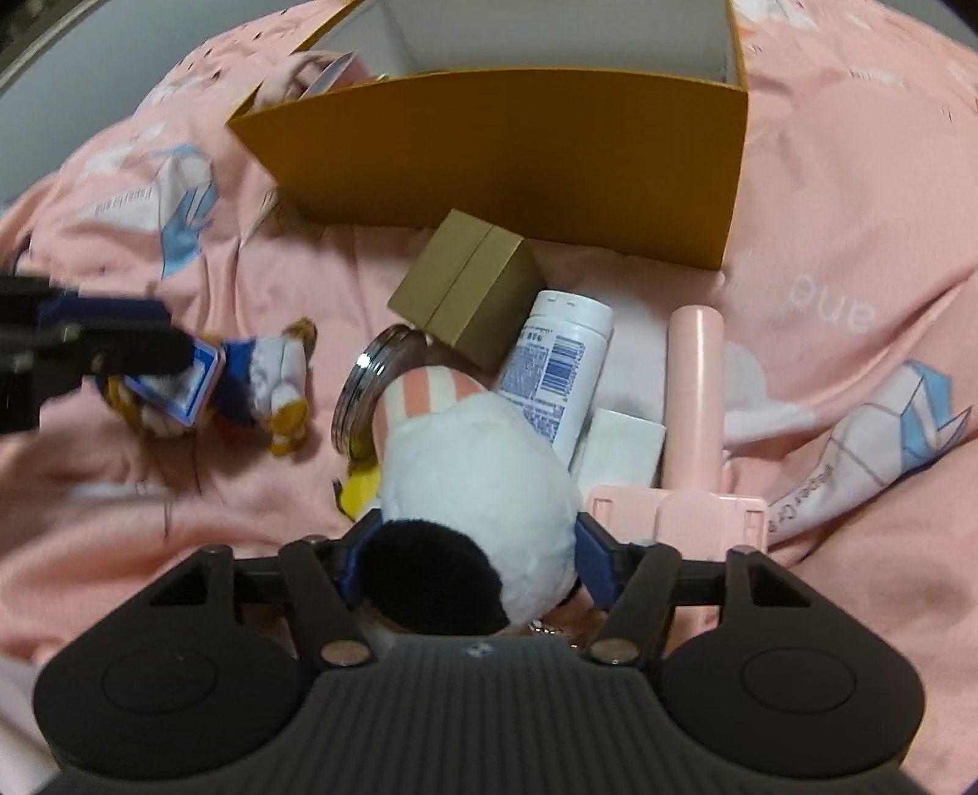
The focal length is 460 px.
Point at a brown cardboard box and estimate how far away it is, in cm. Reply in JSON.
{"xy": [465, 288], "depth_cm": 19.8}
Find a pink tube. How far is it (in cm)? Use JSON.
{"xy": [694, 392], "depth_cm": 18.5}
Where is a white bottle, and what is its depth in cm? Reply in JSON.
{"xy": [557, 367], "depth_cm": 20.4}
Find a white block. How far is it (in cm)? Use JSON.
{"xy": [624, 450], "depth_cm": 18.8}
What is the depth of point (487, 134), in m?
0.19
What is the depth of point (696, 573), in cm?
8.3
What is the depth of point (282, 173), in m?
0.26
